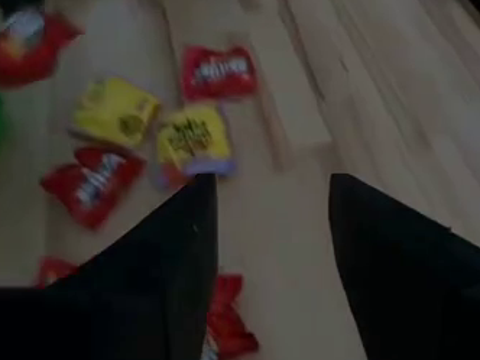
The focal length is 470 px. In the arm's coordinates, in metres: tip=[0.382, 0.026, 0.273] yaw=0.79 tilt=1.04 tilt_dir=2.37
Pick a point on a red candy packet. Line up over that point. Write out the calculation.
Red candy packet: at (90, 182)
Going straight down, the gripper lands: below the image
Error right in the image ≈ -0.144 m
Error up in the image ≈ 0.156 m
Image right, in the arm's axes = (cos(yaw), sin(yaw)) = (cos(0.79), sin(0.79)) = (0.704, 0.710)
Image up, in the arm's axes = (-sin(yaw), cos(yaw)) = (-0.710, 0.704)
Move = error right × image right + error up × image up = -0.144 × (0.704, 0.710) + 0.156 × (-0.710, 0.704) = (-0.212, 0.008) m
Target = tip + move = (0.382, 0.026) + (-0.212, 0.008) = (0.170, 0.034) m
Length of the move = √((-0.212)² + 0.008²) = 0.212 m
Already lined up (within 0.02 m)? 0.212 ≥ 0.02, so no
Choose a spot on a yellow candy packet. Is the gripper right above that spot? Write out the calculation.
Yellow candy packet: at (116, 110)
Going straight down, the gripper lands: below the image
Error right in the image ≈ -0.134 m
Error up in the image ≈ 0.240 m
Image right, in the arm's axes = (cos(yaw), sin(yaw)) = (cos(0.79), sin(0.79)) = (0.704, 0.710)
Image up, in the arm's axes = (-sin(yaw), cos(yaw)) = (-0.710, 0.704)
Move = error right × image right + error up × image up = -0.134 × (0.704, 0.710) + 0.240 × (-0.710, 0.704) = (-0.265, 0.074) m
Target = tip + move = (0.382, 0.026) + (-0.265, 0.074) = (0.117, 0.100) m
Length of the move = √((-0.265)² + 0.074²) = 0.275 m
Lined up (within 0.02 m)? 0.275 ≥ 0.02, so no
